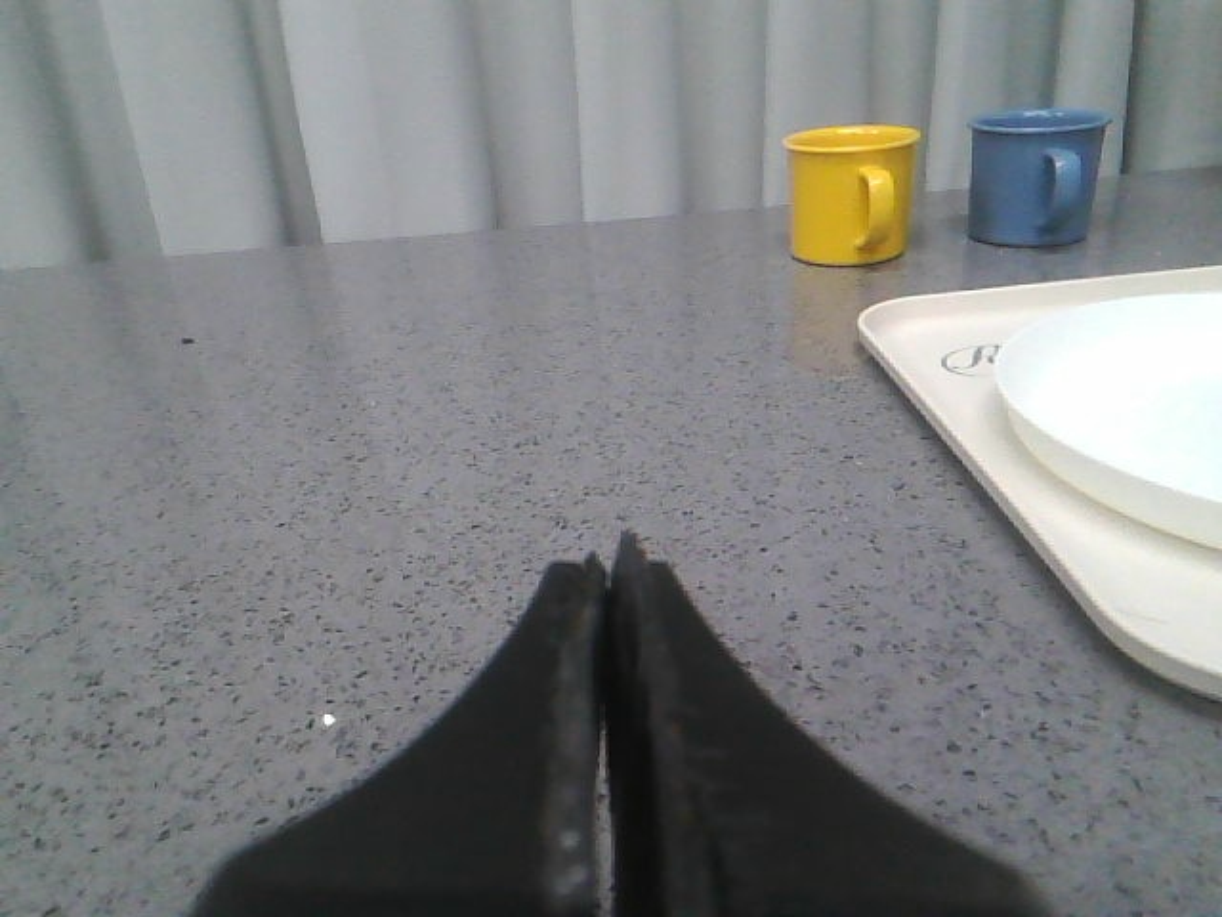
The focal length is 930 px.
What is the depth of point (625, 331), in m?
0.481
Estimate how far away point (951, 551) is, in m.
0.272
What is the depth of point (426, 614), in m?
0.265
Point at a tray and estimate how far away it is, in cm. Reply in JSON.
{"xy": [1148, 583], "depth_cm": 24.9}
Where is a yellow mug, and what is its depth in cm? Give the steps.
Location: (850, 170)
Endpoints: (793, 194), (909, 194)
Apparent size = 909 - 793 = 116 px
Real size ≈ 6.6 cm
Distance from the camera = focal length * real size / apparent size = 930 * 6.6 / 116 = 52.9 cm
